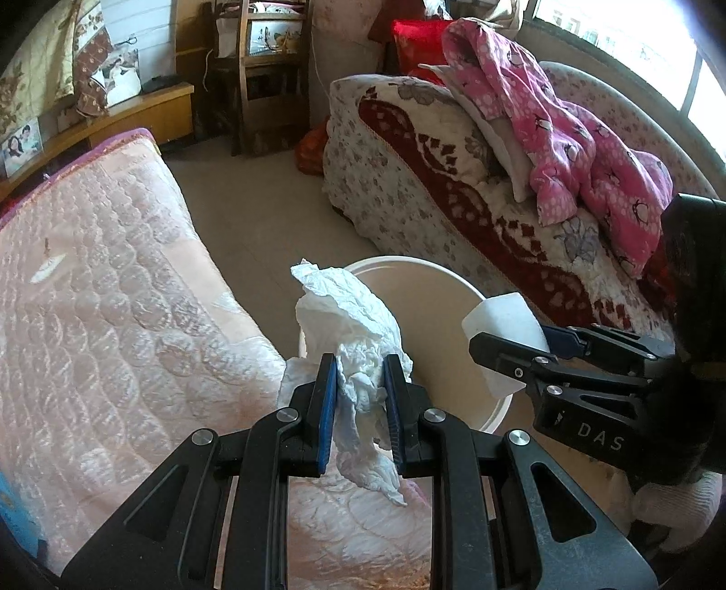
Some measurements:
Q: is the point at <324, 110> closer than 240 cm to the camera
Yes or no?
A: Yes
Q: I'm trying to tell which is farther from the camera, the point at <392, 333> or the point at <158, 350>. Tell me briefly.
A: The point at <158, 350> is further.
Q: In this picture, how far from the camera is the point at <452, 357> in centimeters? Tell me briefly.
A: Depth: 44.1 cm.
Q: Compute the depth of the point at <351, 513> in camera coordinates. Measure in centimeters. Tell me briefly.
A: Estimated at 12.6 cm.
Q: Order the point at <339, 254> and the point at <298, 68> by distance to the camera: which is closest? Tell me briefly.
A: Pretty sure it's the point at <339, 254>.
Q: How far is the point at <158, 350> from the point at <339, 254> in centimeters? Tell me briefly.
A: The distance is about 74.2 cm.
